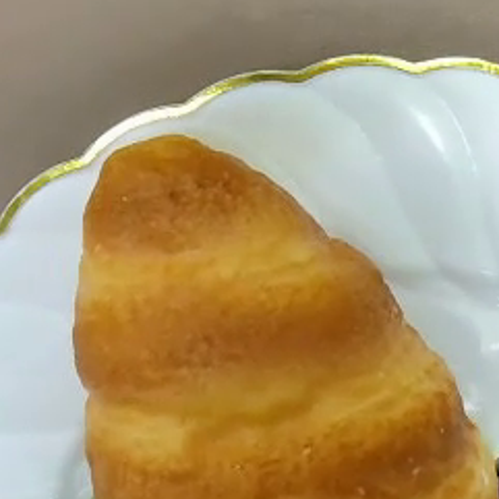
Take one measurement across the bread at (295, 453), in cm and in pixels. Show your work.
Actual size ≈ 6.2 cm
Edges: (93, 484), (474, 426)
Size in the image = √((474 − 93)² + (484 − 426)²) = 385 px
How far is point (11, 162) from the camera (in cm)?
14.0
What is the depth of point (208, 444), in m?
0.105
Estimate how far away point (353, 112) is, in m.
0.123
